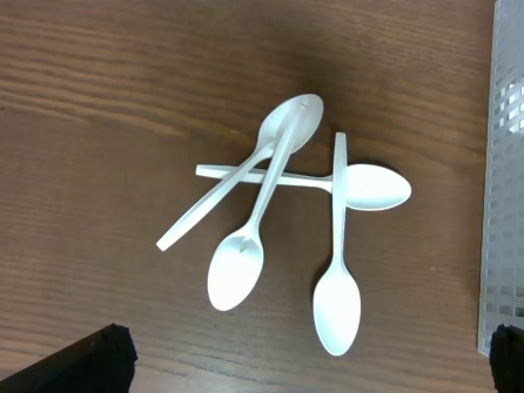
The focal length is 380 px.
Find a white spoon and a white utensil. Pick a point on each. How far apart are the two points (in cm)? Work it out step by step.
White spoon: at (337, 293), depth ≈ 28.5 cm
White utensil: at (280, 116), depth ≈ 30.3 cm
Offset across the image ≈ 14.4 cm
Depth offset = 30.3 − 28.5 = 1.8 cm
Straight-line distance = √(offset across the image² + depth offset²) = √(14.4² + 1.8²) = 14.5 cm
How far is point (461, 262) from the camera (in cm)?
31.1
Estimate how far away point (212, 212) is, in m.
0.297
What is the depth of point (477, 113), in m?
0.334
